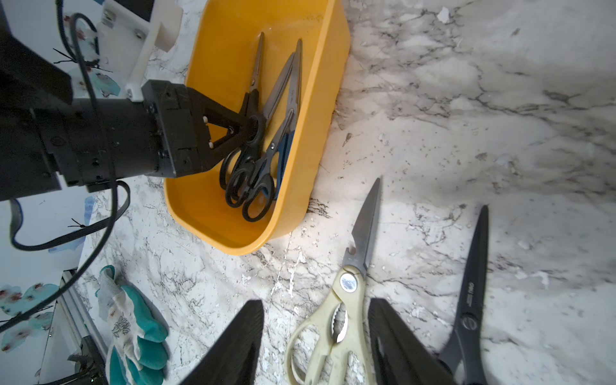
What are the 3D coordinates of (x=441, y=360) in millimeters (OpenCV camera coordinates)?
(95, 113, 154)

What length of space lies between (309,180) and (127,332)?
0.384 m

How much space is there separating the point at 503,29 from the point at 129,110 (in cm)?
27.5

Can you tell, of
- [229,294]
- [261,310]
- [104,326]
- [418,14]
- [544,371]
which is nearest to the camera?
[261,310]

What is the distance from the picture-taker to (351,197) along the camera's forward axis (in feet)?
0.661

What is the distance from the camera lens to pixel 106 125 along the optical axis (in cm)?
14.0

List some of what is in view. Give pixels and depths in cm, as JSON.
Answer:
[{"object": "cream shears", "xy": [348, 283], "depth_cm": 18.4}, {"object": "bench", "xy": [467, 99], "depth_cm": 16.5}, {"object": "all-black scissors", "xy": [473, 283], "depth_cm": 14.9}, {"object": "storage box", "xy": [200, 200], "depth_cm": 23.3}]

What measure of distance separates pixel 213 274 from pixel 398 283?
224 millimetres

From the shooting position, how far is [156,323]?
31.5cm

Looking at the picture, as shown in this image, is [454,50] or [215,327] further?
[215,327]

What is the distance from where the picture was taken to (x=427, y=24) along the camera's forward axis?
0.184 m

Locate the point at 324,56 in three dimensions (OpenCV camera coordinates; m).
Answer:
(0.012, -0.091, 0.158)

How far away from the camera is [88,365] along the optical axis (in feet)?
1.274

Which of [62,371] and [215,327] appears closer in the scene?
[215,327]

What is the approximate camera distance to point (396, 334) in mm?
71

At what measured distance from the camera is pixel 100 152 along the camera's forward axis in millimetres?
138

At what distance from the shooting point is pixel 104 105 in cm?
14.2

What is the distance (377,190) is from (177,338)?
333mm
